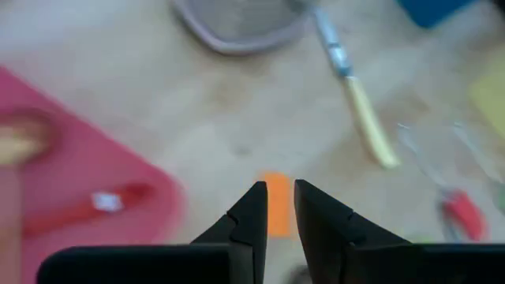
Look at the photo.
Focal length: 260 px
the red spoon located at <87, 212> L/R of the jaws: left
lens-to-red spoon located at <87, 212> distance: 0.204m
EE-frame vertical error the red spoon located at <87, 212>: down: 0.066m
